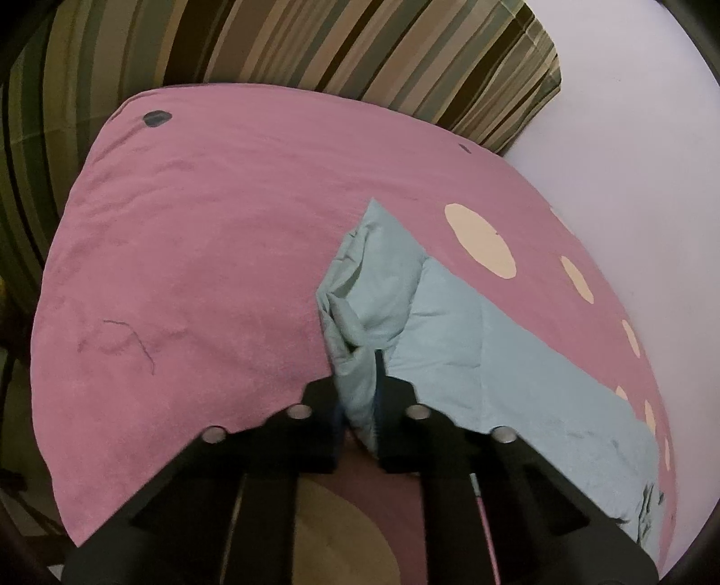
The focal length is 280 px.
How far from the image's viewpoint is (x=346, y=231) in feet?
0.60

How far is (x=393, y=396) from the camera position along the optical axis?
0.09 meters

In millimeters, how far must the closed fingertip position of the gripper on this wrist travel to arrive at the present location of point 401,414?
52

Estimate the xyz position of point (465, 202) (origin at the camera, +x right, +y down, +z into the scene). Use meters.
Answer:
(0.127, -0.114, 0.315)

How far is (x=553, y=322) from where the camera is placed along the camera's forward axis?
25.4 cm

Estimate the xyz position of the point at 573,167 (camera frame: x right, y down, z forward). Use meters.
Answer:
(0.616, -0.370, 0.574)

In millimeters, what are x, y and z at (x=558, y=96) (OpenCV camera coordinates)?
(605, -611, 528)

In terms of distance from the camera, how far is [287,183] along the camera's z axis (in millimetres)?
187

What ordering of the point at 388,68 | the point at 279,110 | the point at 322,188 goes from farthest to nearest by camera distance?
the point at 388,68
the point at 279,110
the point at 322,188

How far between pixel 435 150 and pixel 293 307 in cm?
39.5

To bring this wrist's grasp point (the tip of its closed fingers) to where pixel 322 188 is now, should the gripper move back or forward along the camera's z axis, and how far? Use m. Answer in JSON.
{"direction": "forward", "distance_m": 0.072}

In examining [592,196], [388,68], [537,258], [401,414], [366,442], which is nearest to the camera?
[401,414]

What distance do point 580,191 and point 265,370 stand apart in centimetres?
88.1

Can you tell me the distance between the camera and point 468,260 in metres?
0.24

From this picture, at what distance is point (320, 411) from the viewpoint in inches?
3.10

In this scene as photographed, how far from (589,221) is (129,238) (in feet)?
3.01

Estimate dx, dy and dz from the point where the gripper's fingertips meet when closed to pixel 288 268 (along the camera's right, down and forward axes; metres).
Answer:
(-0.040, -0.048, 0.013)

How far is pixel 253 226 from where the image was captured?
150mm

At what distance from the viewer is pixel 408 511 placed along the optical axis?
0.09 meters

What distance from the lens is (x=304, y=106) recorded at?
30.0cm

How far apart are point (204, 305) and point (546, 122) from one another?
0.97 metres

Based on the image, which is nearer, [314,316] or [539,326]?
[314,316]

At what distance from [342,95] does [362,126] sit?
0.14m

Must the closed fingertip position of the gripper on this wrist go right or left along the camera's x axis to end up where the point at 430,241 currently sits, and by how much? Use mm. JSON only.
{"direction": "right", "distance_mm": 56}

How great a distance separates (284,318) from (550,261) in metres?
0.40

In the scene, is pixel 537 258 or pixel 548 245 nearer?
pixel 537 258
